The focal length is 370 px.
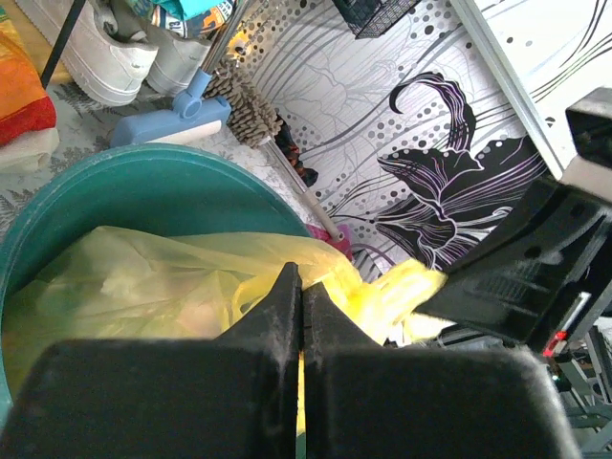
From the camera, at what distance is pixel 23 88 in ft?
1.396

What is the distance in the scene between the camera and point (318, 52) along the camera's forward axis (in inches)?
31.06

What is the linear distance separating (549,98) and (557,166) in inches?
4.78

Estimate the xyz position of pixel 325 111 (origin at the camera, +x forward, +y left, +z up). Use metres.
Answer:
(0.838, -0.045, 0.281)

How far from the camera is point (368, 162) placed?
0.842 meters

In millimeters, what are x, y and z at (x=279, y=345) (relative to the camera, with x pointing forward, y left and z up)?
(74, 5, -22)

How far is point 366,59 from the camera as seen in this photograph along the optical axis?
750mm

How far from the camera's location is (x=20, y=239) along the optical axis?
0.591 feet

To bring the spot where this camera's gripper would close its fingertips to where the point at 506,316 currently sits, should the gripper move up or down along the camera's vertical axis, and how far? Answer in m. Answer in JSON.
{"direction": "down", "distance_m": 0.029}

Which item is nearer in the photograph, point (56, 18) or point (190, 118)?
point (56, 18)

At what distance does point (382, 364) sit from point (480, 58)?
0.769 metres

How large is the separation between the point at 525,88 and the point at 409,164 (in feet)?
0.818

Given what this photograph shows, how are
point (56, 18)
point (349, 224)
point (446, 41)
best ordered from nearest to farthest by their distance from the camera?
point (56, 18) → point (446, 41) → point (349, 224)

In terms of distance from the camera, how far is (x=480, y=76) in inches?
26.35

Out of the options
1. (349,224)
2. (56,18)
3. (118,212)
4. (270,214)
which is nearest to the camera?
(118,212)

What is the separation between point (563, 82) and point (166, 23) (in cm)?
62.6

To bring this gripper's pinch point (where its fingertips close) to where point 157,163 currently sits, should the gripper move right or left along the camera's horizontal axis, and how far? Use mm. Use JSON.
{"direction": "left", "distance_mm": 105}

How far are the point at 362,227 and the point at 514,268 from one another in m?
0.732

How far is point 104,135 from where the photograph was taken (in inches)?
21.60

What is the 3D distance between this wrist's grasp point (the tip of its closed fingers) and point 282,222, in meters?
0.188

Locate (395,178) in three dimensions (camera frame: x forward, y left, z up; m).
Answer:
(0.829, -0.200, 0.128)

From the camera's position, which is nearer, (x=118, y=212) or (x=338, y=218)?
(x=118, y=212)

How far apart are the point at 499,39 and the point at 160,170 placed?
2.096ft

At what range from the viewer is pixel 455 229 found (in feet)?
2.671

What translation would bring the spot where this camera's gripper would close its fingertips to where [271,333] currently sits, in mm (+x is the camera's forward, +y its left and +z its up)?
(-67, 6, -6)

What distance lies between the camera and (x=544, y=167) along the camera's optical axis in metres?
0.682

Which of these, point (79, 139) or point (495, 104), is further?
point (495, 104)
